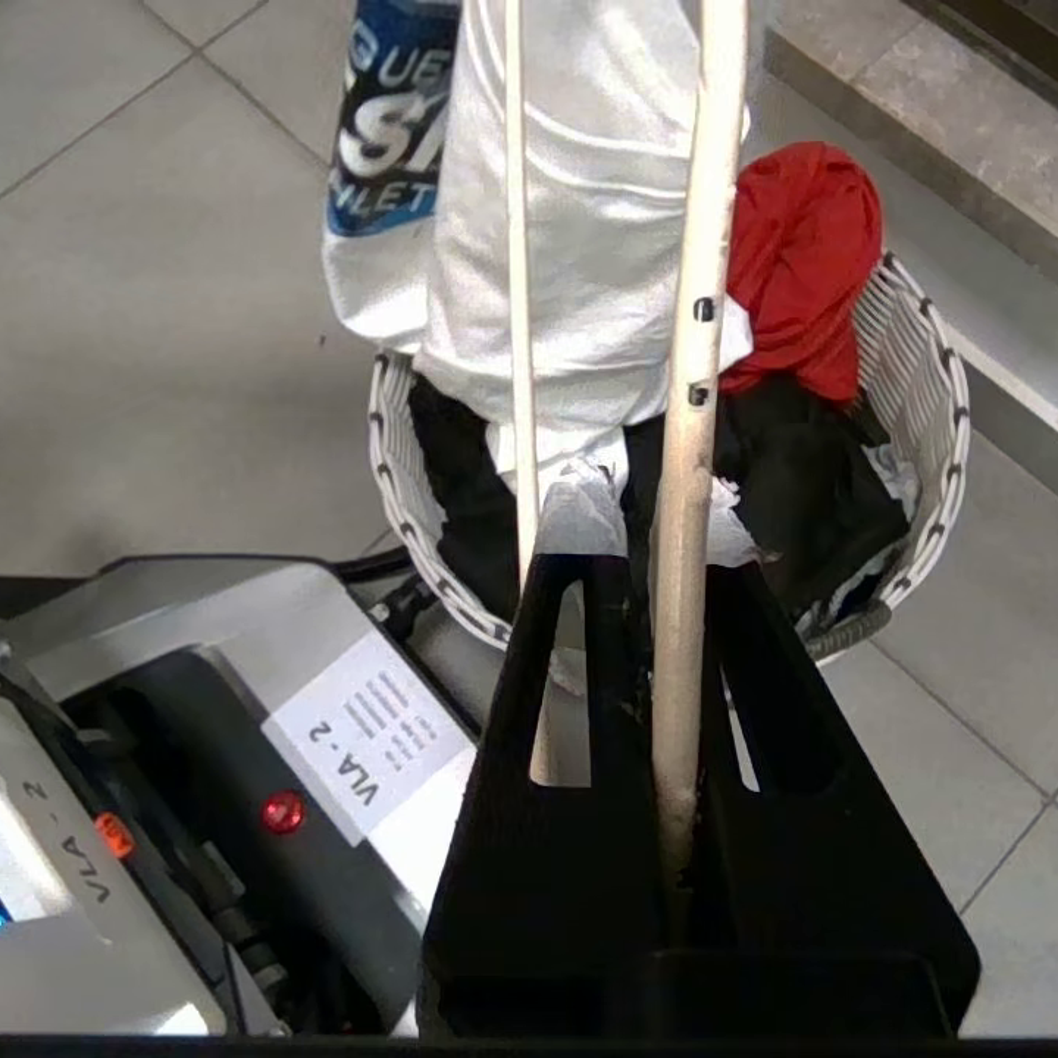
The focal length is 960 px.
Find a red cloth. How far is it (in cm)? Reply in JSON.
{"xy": [808, 222], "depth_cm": 57.2}
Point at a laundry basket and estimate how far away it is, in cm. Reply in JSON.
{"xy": [913, 376], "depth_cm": 62.5}
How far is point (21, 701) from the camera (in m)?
0.437
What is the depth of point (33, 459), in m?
0.965
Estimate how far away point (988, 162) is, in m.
0.707
